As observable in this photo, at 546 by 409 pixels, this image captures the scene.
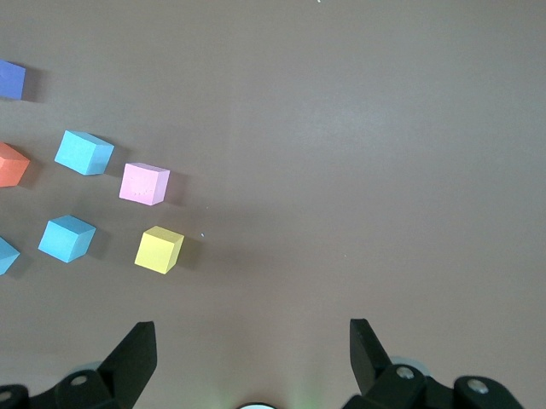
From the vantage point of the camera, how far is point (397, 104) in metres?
0.599

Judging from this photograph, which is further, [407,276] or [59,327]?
[59,327]

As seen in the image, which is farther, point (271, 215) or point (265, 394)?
point (265, 394)

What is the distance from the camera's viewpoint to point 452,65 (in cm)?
58.5

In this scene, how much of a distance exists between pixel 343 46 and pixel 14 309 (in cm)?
84.7

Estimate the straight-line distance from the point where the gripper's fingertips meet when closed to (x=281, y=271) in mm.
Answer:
497

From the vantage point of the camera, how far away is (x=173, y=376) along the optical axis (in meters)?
0.699

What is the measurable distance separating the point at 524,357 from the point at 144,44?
3.141ft

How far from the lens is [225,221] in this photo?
0.644 metres

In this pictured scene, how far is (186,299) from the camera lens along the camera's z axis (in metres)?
0.672

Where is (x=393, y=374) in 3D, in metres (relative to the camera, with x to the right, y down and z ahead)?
(0.038, 0.054, 0.104)

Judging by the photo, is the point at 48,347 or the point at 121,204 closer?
the point at 121,204

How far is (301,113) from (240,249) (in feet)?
0.934

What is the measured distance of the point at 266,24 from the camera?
0.588 meters

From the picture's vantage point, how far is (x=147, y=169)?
0.580 meters

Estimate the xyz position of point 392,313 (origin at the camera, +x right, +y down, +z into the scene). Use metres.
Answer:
(0.234, 0.215, 0.659)

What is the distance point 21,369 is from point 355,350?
86.3cm

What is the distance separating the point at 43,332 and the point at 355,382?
0.668 meters

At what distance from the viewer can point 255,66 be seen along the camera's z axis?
1.965 feet

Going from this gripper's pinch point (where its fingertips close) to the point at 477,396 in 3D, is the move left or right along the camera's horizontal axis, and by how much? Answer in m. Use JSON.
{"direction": "right", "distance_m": 0.067}

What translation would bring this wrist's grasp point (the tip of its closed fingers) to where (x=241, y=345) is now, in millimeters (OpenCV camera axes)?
(-58, 230, 518)

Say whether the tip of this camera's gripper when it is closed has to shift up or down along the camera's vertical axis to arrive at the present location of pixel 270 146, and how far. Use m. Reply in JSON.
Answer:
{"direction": "up", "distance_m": 0.172}

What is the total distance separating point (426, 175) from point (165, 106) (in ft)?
1.658

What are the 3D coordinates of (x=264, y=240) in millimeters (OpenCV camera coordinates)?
(-22, 68, 647)

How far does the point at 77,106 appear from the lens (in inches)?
24.45
